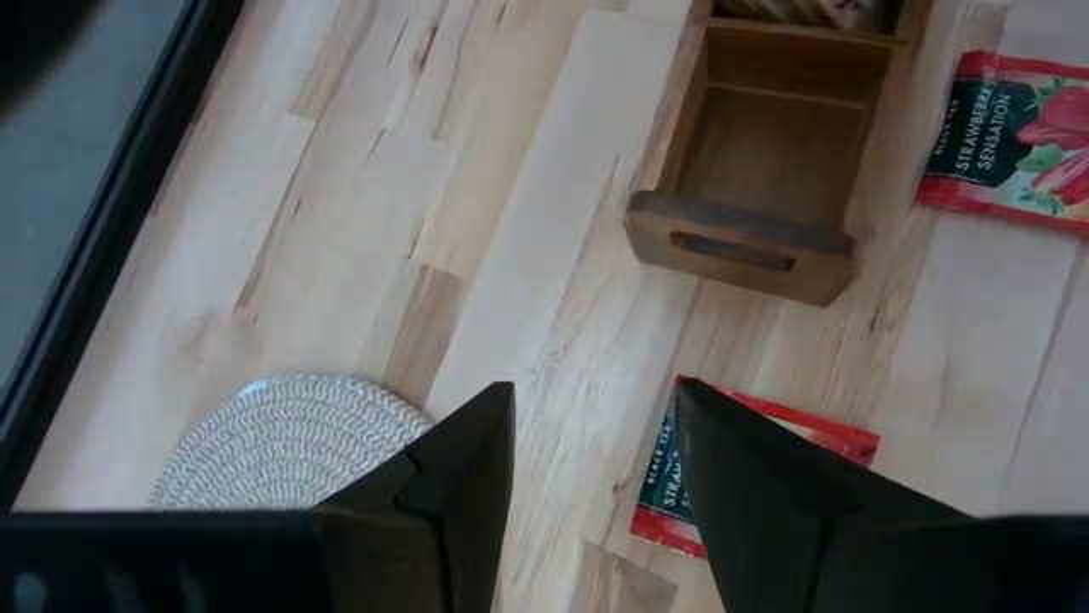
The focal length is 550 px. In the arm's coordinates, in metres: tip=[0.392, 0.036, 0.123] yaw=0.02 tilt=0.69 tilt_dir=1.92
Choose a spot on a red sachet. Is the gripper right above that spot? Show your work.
Red sachet: pixel (666, 486)
Where the gripper would land: (653, 445)
Offset right in the image ≈ 0.004 m
Offset up in the image ≈ -0.016 m
Image right, in the arm's axes = (cos(yaw), sin(yaw)) = (cos(0.02), sin(0.02)) = (1.000, 0.020)
Image up, in the arm's axes = (-sin(yaw), cos(yaw)) = (-0.020, 1.000)
Move = offset right × image right + offset up × image up = 0.004 × (1.000, 0.020) + (-0.016) × (-0.020, 1.000) = (0.004, -0.016) m
Target = tip + move = (0.392, 0.036) + (0.004, -0.016) = (0.396, 0.020) m
Distance to move = √(0.004² + (-0.016)²) = 0.016 m
Lined up (within 0.02 m)? 0.016 < 0.02, so yes
